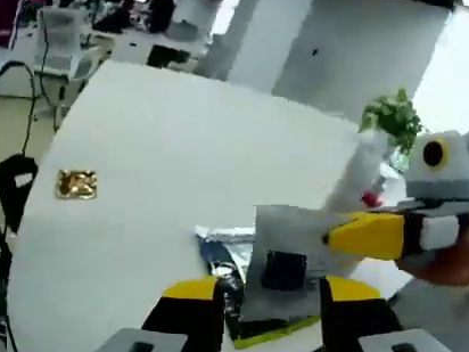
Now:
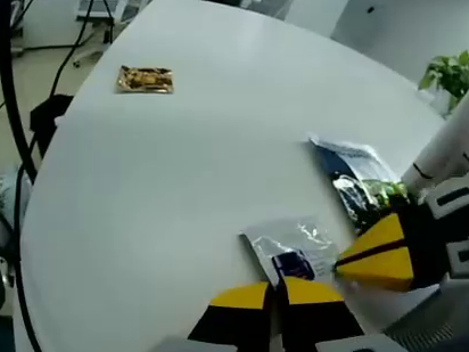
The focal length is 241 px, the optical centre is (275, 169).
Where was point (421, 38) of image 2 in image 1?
[365, 75]
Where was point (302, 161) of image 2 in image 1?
[190, 254]
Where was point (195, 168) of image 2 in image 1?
[108, 267]
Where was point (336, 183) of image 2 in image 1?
[215, 272]
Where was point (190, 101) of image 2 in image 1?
[108, 207]
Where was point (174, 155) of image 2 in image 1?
[95, 257]
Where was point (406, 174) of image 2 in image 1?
hidden
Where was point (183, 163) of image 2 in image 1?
[101, 263]
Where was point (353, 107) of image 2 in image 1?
[261, 183]
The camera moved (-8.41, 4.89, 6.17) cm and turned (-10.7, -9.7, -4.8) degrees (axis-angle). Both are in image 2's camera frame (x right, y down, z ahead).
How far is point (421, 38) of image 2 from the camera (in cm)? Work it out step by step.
Match in image 1: (365, 75)
Lens distortion: too large to triangulate
Estimated depth ≈ 232.5 cm
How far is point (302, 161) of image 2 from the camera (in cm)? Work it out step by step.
Match in image 1: (190, 254)
Lens distortion: too large to triangulate
Estimated depth ≈ 22.1 cm
